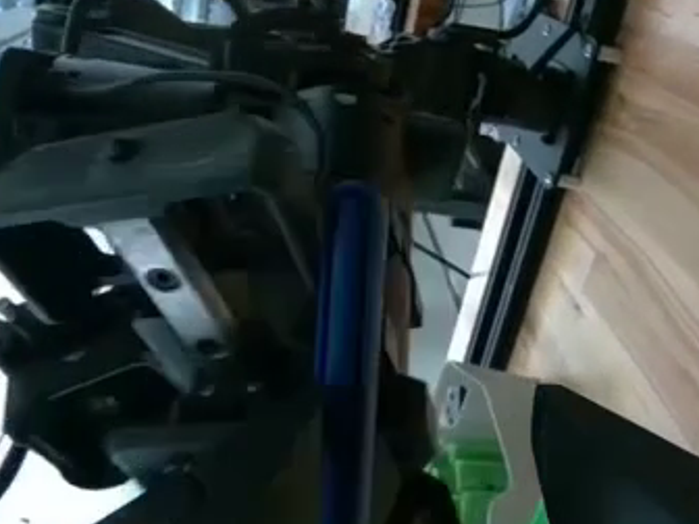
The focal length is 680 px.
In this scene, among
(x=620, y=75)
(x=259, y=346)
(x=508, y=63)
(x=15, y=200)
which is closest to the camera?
(x=15, y=200)

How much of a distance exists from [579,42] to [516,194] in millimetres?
159

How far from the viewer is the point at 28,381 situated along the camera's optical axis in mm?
180

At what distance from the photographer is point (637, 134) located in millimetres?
487

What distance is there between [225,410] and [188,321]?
22 mm

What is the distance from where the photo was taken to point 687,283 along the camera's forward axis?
1.319ft

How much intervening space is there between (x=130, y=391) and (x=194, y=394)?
5.3 centimetres

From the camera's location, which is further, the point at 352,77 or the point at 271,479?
the point at 352,77

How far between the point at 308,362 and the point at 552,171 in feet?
1.583

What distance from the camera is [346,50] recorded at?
0.904ft

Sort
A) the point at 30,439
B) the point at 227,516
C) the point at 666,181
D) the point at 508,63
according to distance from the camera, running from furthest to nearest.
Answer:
the point at 508,63 > the point at 666,181 > the point at 30,439 > the point at 227,516

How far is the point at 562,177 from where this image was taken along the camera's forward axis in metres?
0.575

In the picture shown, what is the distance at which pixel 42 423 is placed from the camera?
7.12 inches

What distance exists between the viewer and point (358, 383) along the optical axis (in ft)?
0.338

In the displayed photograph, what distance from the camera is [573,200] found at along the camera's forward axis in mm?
585

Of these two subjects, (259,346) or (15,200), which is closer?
(15,200)

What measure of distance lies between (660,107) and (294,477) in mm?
466

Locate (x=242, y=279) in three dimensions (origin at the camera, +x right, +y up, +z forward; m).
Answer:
(-0.021, -0.004, 0.136)

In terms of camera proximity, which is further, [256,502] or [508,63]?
[508,63]

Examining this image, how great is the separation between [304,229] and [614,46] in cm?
50.5

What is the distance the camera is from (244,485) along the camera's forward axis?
0.226 feet

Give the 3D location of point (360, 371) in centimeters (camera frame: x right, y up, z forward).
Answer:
(0.2, -1.7, 10.3)

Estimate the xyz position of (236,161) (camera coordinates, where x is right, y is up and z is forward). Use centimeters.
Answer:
(-1.6, 1.4, 10.0)
